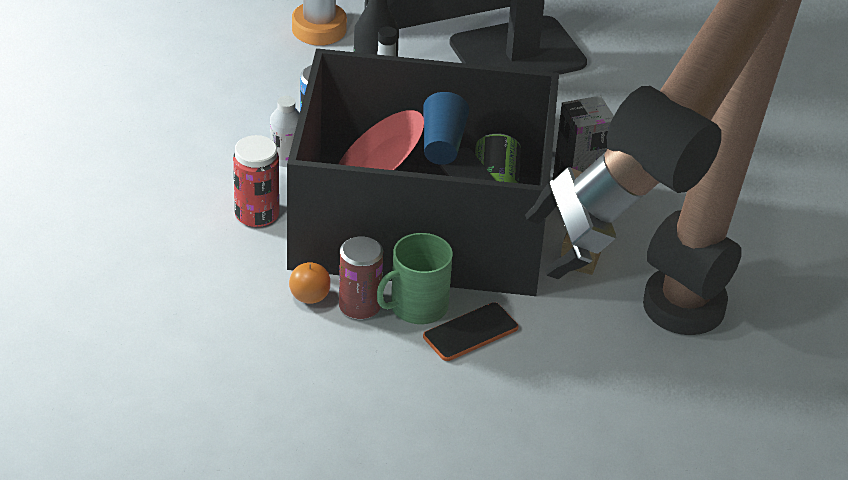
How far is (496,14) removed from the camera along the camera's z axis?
140.78 inches

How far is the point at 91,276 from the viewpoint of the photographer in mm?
2993

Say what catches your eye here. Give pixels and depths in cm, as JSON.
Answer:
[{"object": "phone", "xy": [470, 331], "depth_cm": 292.9}, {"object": "mug", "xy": [419, 279], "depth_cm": 288.3}]

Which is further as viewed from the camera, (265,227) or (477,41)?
(477,41)

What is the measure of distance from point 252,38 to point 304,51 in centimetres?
10.3

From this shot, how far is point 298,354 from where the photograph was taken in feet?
9.470

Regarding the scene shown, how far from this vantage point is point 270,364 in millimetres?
2868

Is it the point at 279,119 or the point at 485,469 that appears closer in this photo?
the point at 485,469

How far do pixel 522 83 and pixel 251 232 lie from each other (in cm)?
50.5

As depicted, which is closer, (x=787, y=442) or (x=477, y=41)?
(x=787, y=442)

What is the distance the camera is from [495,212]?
9.510 feet

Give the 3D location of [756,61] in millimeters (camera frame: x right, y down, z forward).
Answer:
(473, -254, 2693)

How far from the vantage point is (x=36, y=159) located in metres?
3.199

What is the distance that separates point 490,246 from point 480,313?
0.107 m

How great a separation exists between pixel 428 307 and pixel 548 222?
1.058 feet

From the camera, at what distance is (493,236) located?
2.932 meters

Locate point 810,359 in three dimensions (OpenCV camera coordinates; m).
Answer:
(0.599, 0.185, 2.930)

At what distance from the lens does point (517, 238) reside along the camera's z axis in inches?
115.32
